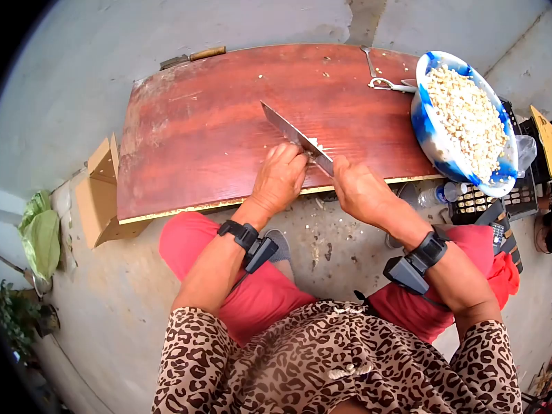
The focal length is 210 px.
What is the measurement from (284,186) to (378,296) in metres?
0.325

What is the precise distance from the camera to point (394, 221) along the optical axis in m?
0.239

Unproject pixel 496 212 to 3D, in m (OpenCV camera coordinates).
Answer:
(0.600, 0.008, 0.340)

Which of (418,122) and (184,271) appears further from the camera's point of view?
(418,122)

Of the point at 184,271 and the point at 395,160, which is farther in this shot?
the point at 395,160

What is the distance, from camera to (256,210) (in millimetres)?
341

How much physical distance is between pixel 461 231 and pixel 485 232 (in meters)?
0.048

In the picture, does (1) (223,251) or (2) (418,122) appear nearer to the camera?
(1) (223,251)

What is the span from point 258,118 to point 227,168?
0.399 feet

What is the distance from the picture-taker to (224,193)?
1.321 ft

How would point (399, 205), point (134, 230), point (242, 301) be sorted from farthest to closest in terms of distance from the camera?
point (134, 230) > point (242, 301) > point (399, 205)

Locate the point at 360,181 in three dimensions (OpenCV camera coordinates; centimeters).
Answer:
(11.1, -3.5, 26.2)

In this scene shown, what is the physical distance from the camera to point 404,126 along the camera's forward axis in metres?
0.406

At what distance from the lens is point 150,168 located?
16.20 inches

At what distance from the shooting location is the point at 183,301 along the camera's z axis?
251 mm

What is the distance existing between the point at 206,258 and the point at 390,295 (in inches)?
14.56

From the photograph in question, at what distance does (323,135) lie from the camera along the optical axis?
15.93 inches

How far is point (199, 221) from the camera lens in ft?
1.113

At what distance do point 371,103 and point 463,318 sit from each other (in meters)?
0.464

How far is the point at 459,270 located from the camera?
0.611ft

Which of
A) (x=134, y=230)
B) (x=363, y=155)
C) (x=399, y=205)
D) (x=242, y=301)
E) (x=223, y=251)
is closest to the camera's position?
(x=399, y=205)

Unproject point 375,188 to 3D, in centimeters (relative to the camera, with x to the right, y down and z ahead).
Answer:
(12.9, -2.6, 25.6)

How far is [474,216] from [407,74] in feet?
1.746
